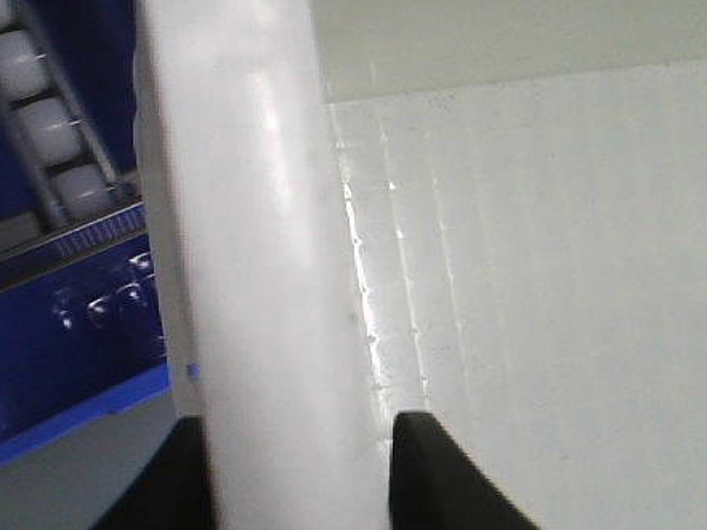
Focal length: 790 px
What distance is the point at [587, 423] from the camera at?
~311 millimetres
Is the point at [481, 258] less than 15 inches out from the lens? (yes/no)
Yes
